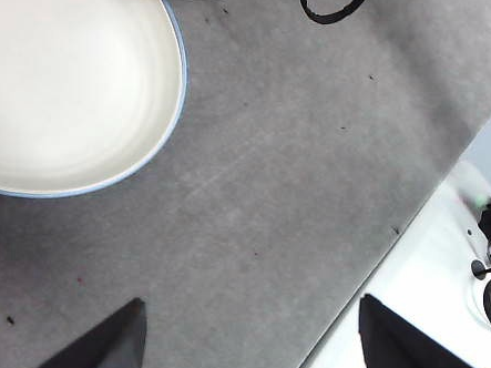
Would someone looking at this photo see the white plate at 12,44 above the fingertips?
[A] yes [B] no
[A] yes
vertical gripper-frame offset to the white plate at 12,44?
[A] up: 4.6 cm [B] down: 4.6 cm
[A] up: 4.6 cm
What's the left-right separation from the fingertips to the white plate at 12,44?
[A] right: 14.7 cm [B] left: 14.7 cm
[B] left: 14.7 cm
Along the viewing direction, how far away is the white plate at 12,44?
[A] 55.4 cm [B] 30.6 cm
[B] 30.6 cm
